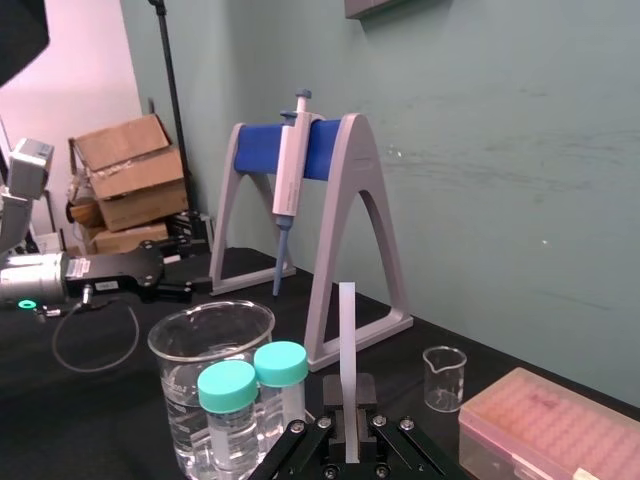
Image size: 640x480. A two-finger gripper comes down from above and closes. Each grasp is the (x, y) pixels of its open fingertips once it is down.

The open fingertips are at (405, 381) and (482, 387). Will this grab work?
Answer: Yes

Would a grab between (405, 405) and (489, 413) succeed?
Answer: No

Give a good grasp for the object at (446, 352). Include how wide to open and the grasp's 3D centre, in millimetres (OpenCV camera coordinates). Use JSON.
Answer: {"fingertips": [[411, 380], [476, 388]], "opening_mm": 60, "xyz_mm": [114, 131, 374]}

